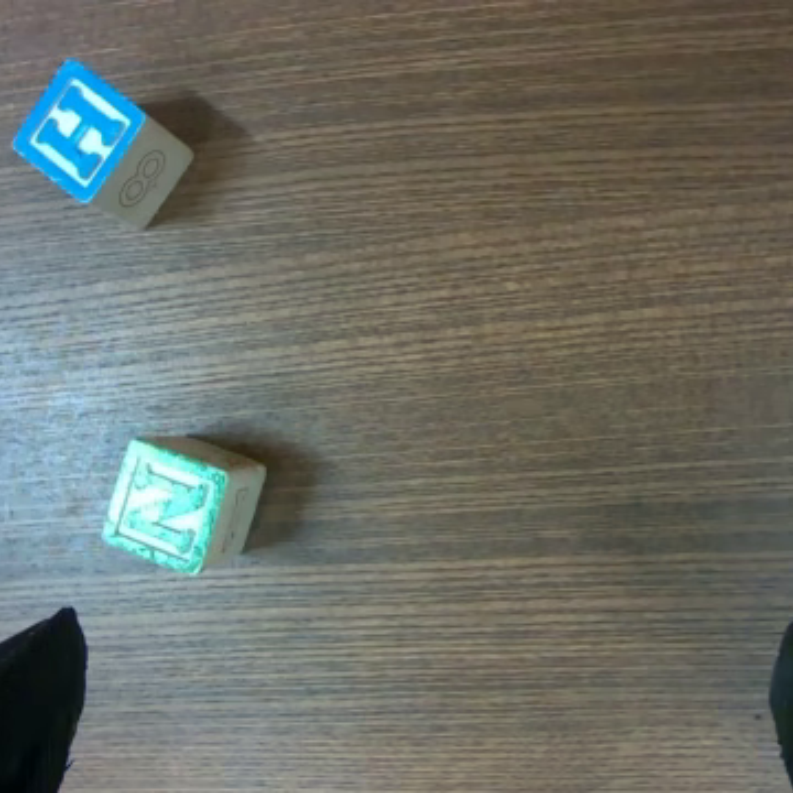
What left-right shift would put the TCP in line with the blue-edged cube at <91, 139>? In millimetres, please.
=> Probably 92 mm left.
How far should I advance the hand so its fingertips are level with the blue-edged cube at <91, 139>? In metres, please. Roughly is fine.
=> Roughly 0.13 m ahead of the tips.
